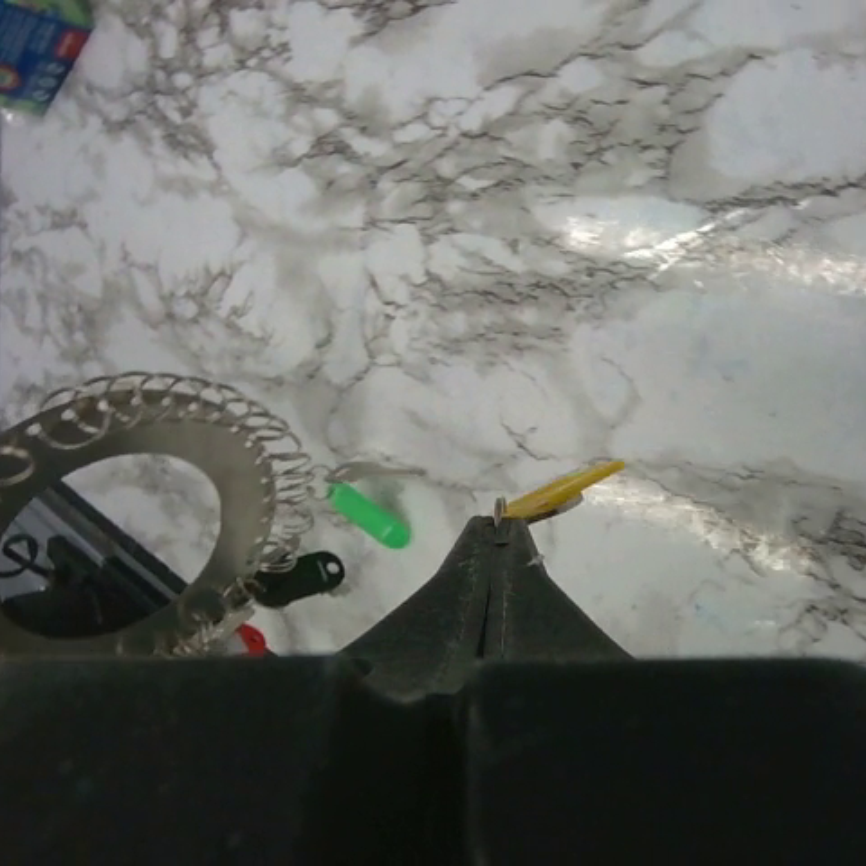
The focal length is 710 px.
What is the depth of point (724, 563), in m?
0.265
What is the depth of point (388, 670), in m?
0.071
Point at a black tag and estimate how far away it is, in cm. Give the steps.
Position in the image: (298, 578)
Edge pixels: (253, 594), (342, 565)
Apparent size = √((342 - 253)² + (594 - 565)²) = 94 px
Physical size ≈ 5.0 cm
Depth = focal length · physical size / apparent size = 710 · 5.0 / 94 = 37.8 cm
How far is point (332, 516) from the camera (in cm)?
40.0
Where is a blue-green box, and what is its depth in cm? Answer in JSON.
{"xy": [9, 36], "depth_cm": 50.3}
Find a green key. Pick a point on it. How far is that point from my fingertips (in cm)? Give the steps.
Where the fingertips would meet: pixel (498, 530), depth ≈ 14.9 cm
Green key: pixel (365, 515), depth ≈ 35.7 cm
Forward = object depth - fingertip depth = 35.7 - 14.9 = 20.8 cm
Right of the fingertips ≈ -7.6 cm
Down from the fingertips ≈ 2.0 cm
Straight-line distance = √(forward² + right² + down²) = √(20.8² + (-7.6)² + 2.0²) = 22.2 cm
